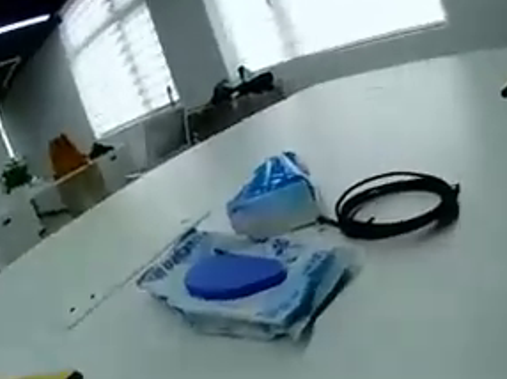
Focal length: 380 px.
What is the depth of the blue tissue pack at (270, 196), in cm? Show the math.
True size ≈ 10.6 cm
Endpoints: (226, 212), (311, 183)
Apparent size = sqrt((311 - 226)^2 + (212 - 183)^2) = 90 px
Distance = focal length * true size / apparent size = 380 * 10.6 / 90 = 44.8 cm
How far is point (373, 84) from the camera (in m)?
1.336
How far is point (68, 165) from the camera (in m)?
2.827
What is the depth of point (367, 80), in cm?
151.3
